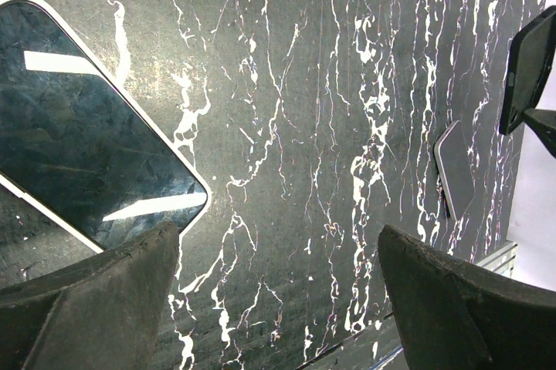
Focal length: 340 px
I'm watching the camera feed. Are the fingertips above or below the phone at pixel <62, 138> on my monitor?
Below.
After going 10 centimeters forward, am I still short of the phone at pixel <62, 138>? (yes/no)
No.
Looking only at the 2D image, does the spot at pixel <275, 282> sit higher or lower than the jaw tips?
Lower.
